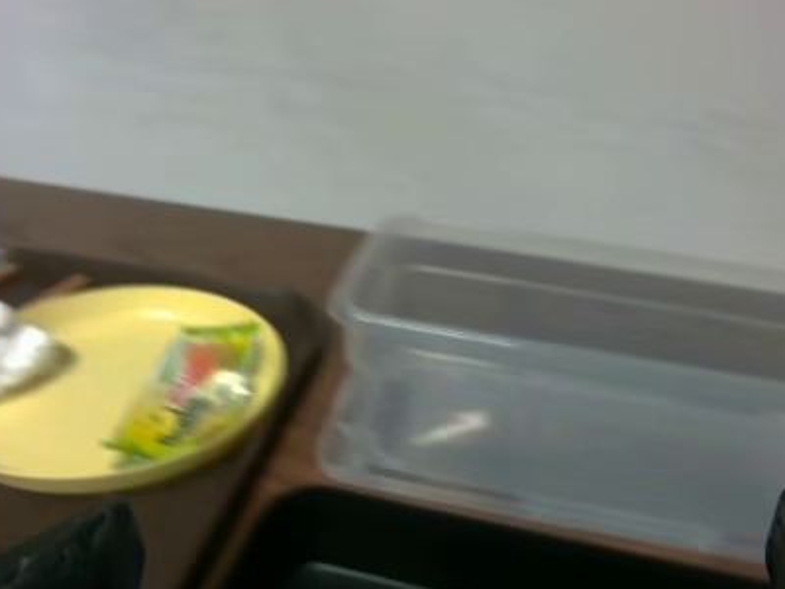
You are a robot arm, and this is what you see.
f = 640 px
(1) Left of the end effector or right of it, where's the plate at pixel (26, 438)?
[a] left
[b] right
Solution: [a] left
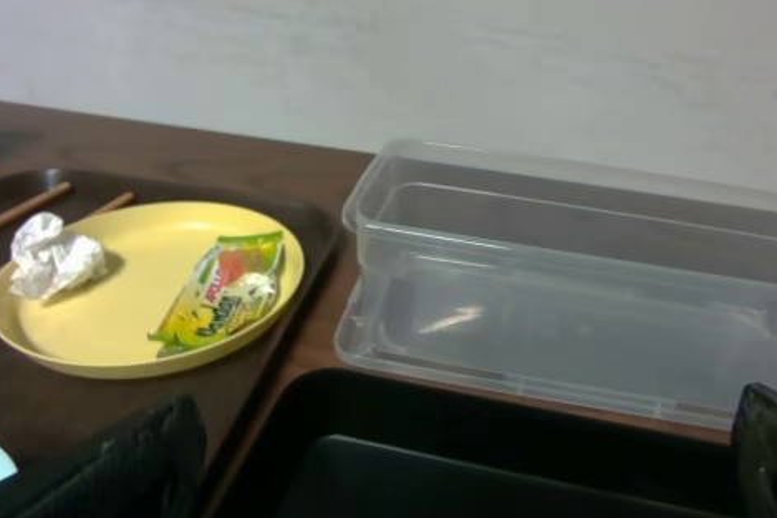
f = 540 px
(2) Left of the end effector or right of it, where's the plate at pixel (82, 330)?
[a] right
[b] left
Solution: [b] left
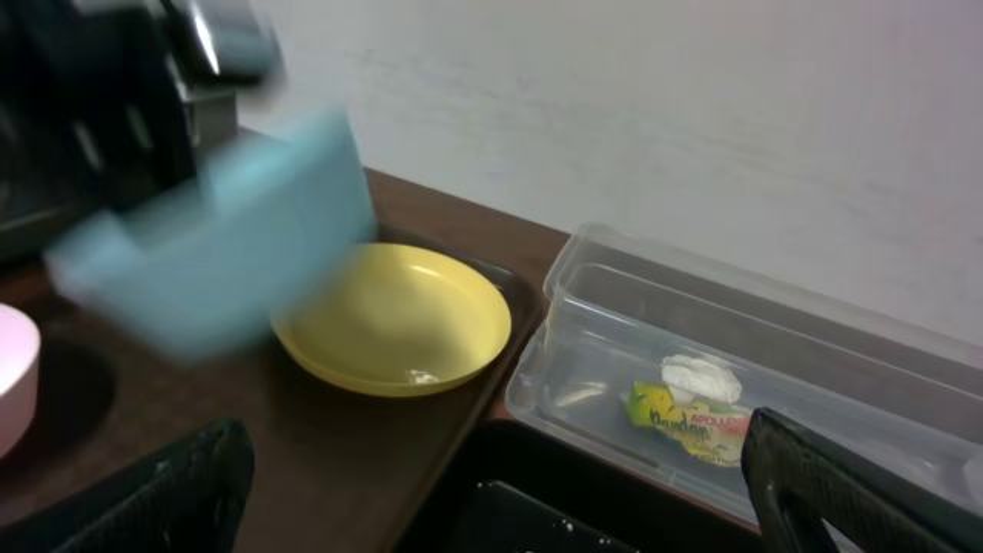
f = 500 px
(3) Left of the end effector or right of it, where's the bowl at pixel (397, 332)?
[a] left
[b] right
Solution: [a] left
